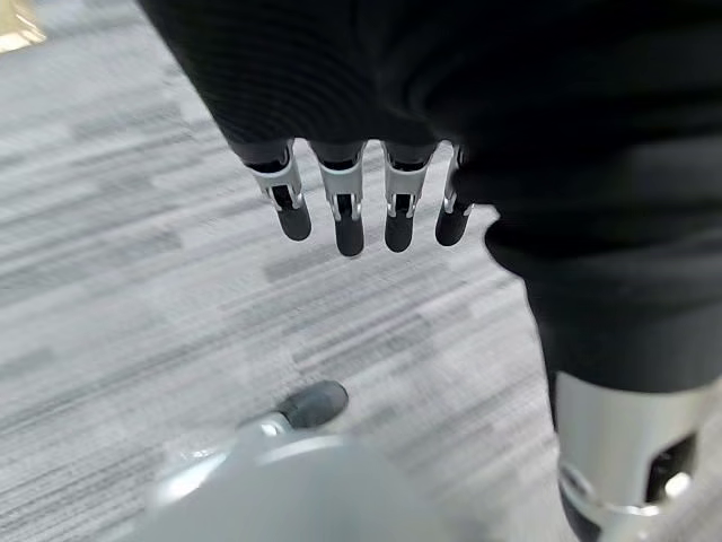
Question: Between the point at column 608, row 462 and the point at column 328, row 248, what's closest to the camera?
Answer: The point at column 608, row 462.

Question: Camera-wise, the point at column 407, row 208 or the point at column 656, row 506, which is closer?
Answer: The point at column 656, row 506.

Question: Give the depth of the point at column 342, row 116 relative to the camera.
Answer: Roughly 80 mm.

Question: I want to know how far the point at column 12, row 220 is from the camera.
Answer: Roughly 562 mm.

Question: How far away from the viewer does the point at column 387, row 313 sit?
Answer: Roughly 619 mm.

